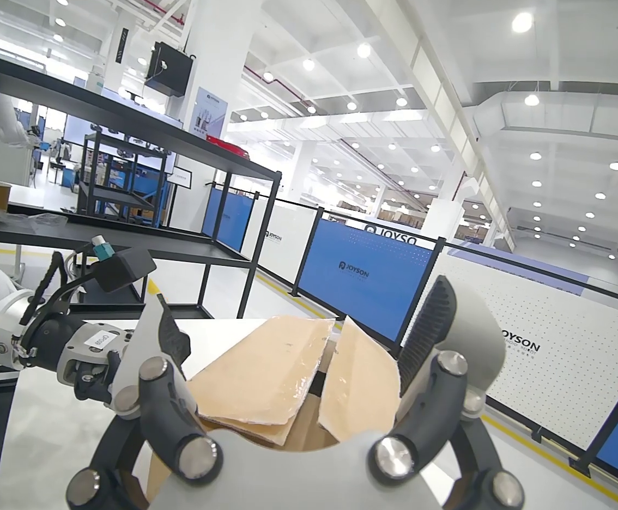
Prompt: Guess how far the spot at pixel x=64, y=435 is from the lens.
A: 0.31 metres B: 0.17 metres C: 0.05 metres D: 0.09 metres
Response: A: 0.31 metres

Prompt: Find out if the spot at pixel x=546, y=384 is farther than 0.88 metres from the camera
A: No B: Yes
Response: B: Yes

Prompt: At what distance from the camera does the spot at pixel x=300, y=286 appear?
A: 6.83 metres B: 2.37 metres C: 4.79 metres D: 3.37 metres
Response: D: 3.37 metres

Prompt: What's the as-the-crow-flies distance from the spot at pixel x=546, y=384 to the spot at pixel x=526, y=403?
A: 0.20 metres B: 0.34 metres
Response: A: 0.20 metres

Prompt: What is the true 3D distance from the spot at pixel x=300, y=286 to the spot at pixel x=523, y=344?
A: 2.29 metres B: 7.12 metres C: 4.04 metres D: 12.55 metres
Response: A: 2.29 metres

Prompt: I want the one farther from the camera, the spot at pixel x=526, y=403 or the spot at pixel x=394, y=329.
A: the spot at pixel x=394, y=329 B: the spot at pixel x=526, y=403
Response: A: the spot at pixel x=394, y=329

